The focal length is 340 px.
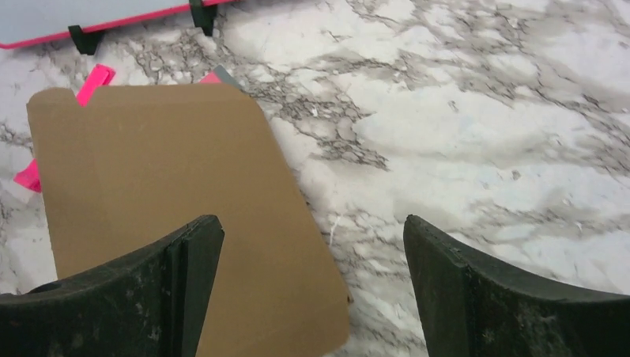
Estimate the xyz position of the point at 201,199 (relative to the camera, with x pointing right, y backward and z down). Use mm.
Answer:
(-79, -242, 15)

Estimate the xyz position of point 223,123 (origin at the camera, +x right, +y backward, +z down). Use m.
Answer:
(-0.075, -0.285, -0.045)

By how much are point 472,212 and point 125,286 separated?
26.0 centimetres

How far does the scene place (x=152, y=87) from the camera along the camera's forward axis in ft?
0.898

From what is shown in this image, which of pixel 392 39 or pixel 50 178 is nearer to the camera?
pixel 50 178

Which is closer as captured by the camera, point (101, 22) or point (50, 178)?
point (50, 178)

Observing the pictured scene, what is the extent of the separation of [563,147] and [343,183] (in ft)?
0.603

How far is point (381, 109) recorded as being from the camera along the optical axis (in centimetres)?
31.9

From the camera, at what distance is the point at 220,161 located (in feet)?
0.868

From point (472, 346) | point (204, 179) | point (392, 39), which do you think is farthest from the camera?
point (392, 39)

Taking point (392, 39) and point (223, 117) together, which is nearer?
point (223, 117)

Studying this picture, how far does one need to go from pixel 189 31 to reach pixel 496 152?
1.159 feet

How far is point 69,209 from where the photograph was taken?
20.5cm

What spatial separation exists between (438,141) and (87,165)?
0.266m

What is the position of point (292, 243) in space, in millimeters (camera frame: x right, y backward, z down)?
(-17, -254, 48)

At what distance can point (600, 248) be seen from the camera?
248 millimetres

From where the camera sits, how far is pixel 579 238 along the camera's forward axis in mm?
253

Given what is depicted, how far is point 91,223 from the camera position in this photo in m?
0.205

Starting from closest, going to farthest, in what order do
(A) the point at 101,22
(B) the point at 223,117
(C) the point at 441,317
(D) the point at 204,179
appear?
(C) the point at 441,317, (D) the point at 204,179, (B) the point at 223,117, (A) the point at 101,22

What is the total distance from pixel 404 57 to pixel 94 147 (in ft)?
0.889

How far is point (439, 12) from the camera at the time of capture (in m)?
0.335

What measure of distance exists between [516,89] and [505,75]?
16mm

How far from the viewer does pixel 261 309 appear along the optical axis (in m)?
0.221
